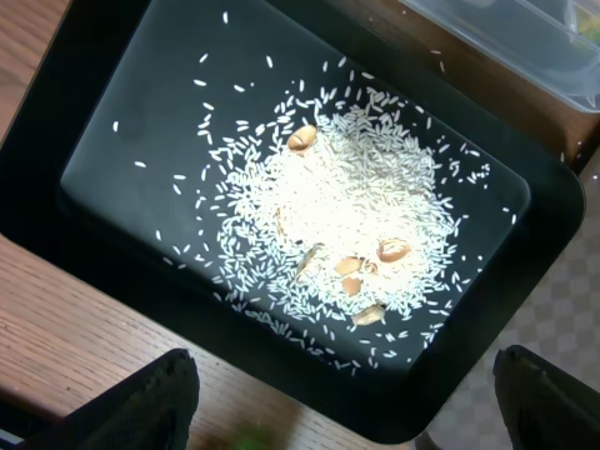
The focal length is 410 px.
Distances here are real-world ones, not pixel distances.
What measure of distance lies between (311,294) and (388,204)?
0.074 metres

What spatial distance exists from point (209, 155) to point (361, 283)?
11.9cm

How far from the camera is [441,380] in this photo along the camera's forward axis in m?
0.236

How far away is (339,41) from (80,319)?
0.236m

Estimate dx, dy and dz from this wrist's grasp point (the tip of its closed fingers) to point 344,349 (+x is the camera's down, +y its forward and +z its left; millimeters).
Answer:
(47, 168, -20)

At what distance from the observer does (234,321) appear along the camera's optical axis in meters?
0.259

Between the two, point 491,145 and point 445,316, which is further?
point 445,316

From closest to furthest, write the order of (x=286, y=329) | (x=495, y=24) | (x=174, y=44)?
(x=495, y=24)
(x=174, y=44)
(x=286, y=329)

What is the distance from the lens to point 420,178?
0.771 feet

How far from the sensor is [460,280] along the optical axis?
24.7cm

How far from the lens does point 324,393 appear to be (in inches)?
9.63

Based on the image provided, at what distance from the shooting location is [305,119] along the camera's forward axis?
9.25 inches

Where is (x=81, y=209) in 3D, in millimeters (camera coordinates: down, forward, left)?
(-9, 259, 131)

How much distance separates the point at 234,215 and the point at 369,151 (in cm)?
8.9

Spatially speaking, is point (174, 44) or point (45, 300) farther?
point (45, 300)

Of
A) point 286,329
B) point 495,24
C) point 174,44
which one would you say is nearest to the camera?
point 495,24

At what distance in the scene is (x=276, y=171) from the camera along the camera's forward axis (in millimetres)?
242

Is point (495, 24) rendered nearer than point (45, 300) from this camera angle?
Yes

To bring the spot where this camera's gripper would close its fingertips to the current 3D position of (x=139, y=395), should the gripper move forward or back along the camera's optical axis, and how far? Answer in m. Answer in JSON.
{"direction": "back", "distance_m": 0.021}

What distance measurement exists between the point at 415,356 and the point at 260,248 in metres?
0.123

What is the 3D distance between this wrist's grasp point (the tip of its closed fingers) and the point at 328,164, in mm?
159

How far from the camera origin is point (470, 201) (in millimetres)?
236

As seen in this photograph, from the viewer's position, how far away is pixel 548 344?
0.818 ft

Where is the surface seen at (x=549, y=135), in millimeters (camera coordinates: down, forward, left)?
(-54, 227, -149)

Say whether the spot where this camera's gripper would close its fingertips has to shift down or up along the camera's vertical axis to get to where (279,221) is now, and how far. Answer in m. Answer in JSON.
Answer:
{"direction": "up", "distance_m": 0.036}

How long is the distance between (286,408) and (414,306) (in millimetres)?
113

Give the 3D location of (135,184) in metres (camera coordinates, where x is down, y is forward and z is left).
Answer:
(-0.024, 0.253, 0.097)
